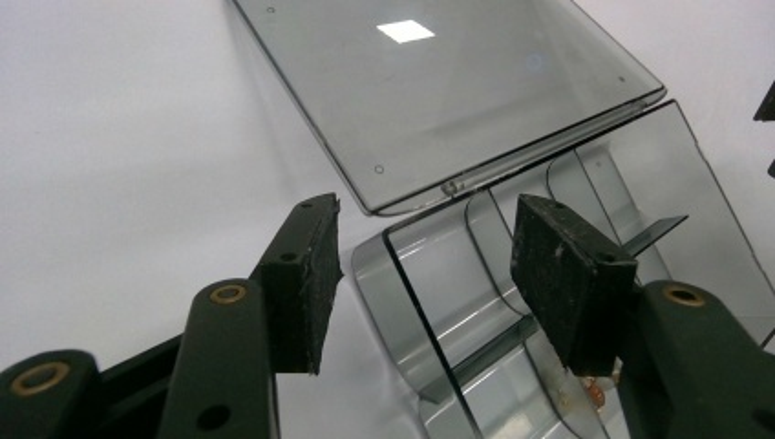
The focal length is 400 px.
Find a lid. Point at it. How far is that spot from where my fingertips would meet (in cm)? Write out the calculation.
Where the fingertips would meet: at (423, 226), depth ≈ 11.2 cm
Lid: at (437, 86), depth ≈ 20.2 cm
Ahead = object depth - fingertip depth = 20.2 - 11.2 = 9.0 cm
Right of the fingertips ≈ 1.6 cm
Down from the fingertips ≈ -7.0 cm
Straight-line distance = √(ahead² + right² + down²) = √(9.0² + 1.6² + (-7.0)²) = 11.5 cm
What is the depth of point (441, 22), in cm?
21.4
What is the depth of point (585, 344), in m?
0.075
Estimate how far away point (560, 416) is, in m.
0.183
